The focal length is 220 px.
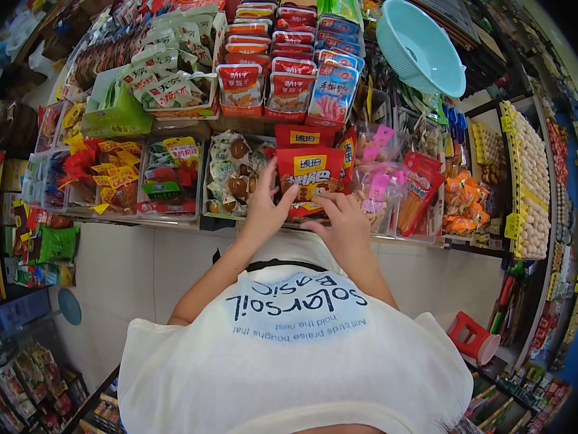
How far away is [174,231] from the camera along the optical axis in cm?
133.3

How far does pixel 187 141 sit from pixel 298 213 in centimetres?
28.2

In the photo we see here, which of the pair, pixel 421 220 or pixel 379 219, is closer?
pixel 379 219

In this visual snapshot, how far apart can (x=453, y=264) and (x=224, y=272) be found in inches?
85.53

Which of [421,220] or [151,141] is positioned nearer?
[151,141]

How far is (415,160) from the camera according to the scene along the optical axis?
47.0 centimetres

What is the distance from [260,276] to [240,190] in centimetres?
20.9

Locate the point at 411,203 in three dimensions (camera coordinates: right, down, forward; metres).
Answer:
(0.322, -0.038, 0.525)

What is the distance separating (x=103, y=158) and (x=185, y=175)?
30.7cm

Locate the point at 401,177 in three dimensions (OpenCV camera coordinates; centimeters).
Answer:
(26.8, -9.5, 48.0)

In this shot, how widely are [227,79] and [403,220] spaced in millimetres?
537

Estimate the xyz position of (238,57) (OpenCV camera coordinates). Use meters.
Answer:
(-0.077, -0.260, 0.286)

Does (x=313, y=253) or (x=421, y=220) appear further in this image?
(x=421, y=220)

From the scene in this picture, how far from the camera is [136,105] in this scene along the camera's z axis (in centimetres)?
29.9

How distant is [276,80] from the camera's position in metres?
0.296

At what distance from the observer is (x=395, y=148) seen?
1.612ft

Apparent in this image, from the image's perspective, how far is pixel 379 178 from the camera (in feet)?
1.409

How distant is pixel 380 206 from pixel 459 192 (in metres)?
0.254

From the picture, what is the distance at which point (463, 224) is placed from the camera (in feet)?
1.484

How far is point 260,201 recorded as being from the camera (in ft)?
1.189

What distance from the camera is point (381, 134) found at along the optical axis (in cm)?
40.8
